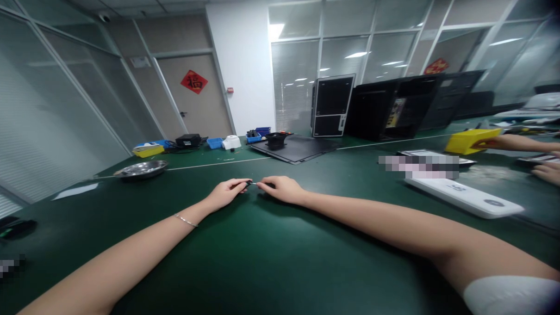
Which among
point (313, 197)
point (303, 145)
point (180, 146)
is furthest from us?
point (180, 146)

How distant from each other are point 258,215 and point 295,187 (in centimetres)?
11.8

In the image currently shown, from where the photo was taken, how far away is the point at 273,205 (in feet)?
1.13

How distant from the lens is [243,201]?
0.36 metres

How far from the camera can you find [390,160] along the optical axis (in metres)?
0.60

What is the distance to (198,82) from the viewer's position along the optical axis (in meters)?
2.48

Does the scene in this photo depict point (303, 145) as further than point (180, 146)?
No

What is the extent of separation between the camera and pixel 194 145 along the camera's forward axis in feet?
3.14

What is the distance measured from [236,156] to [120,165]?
0.69m

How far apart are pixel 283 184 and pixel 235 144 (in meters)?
0.61

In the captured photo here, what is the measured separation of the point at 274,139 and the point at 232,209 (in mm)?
554

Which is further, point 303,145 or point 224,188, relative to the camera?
point 303,145

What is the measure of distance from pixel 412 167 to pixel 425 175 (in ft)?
0.14

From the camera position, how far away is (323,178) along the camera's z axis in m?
0.49

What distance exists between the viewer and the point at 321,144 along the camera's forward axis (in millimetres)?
832

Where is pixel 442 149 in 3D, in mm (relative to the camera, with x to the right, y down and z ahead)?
(631, -39, 686)

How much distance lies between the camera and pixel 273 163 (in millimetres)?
613

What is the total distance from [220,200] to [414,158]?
2.063ft

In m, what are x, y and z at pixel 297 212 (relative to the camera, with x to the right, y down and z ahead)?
(0.036, 0.160, 0.321)

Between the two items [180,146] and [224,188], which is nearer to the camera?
[224,188]

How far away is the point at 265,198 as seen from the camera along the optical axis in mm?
375

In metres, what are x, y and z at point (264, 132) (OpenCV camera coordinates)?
(-0.114, -0.246, 1.067)

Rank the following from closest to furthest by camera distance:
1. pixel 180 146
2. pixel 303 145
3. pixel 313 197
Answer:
pixel 313 197 → pixel 303 145 → pixel 180 146
